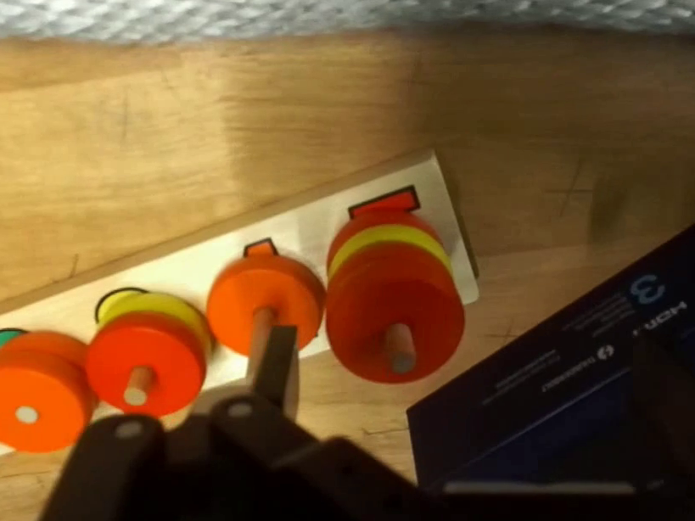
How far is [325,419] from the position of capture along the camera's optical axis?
0.256 meters

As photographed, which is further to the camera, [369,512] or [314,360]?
[314,360]

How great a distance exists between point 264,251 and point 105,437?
10.8cm

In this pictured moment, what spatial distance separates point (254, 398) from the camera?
11.8 centimetres

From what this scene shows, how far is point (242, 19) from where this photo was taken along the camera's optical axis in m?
0.165

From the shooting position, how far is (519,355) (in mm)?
233

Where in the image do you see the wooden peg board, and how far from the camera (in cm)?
[439, 221], 20.3 cm

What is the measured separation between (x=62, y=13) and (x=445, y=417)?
0.182 m

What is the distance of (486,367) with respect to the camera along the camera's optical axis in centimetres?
24.0

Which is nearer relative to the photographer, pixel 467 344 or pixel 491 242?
pixel 491 242

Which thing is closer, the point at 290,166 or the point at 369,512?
the point at 369,512

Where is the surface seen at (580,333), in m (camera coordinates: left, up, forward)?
(-0.083, -0.026, 0.220)

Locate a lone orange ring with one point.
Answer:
(268, 284)

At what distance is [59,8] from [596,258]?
0.186m

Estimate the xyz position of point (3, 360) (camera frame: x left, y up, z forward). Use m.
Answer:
(0.115, -0.033, 0.209)

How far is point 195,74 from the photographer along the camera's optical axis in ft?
0.605

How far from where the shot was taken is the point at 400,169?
19.5 cm

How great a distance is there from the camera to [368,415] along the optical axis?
25.6 cm

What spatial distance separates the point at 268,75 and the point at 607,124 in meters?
0.107
